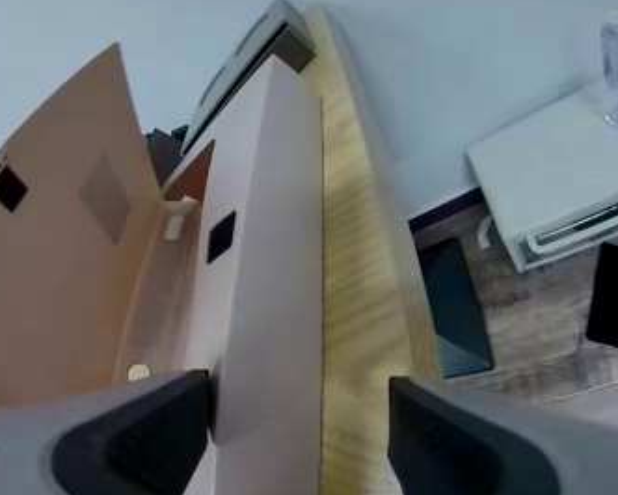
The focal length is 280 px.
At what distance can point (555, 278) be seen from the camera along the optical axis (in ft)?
1.929

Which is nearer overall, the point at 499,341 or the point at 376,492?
the point at 376,492

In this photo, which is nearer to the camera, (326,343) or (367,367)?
(367,367)

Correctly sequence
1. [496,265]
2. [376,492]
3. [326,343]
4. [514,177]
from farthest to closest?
[496,265] → [514,177] → [326,343] → [376,492]

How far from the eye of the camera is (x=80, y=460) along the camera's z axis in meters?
0.036

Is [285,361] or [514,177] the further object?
[514,177]

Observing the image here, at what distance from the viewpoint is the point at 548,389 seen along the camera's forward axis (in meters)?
0.528

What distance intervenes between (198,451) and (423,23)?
591 millimetres

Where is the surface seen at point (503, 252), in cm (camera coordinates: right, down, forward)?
(54.8, 1.5, 70.5)

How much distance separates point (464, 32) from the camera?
38.7cm

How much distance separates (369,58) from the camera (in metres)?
0.445

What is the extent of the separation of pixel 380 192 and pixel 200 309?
116 millimetres

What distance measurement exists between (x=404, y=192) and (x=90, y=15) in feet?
2.680

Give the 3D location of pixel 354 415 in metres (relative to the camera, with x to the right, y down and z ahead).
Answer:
(0.021, 0.076, 0.115)

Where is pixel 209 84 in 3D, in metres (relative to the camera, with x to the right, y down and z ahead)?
(-0.186, -0.306, 0.465)

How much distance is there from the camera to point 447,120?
55.0 cm

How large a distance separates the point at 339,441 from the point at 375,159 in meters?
0.165

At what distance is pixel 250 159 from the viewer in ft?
0.414

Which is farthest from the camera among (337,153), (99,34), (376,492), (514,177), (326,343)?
(514,177)

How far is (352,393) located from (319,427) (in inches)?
0.92

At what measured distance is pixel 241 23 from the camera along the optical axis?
388 millimetres

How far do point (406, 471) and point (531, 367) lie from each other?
77.3 cm

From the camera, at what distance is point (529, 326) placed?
607 mm
